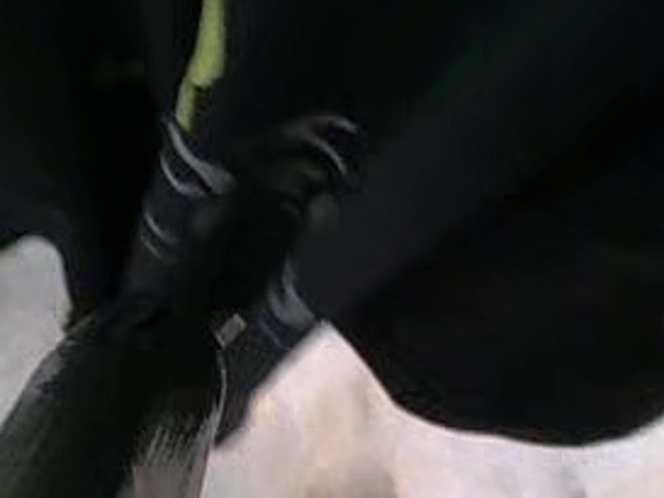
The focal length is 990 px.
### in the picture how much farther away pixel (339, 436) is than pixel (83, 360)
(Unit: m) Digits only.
0.681

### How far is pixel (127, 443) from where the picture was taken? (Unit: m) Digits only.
0.069

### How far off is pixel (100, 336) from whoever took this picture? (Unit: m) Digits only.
0.079

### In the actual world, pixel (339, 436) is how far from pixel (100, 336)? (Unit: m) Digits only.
0.692

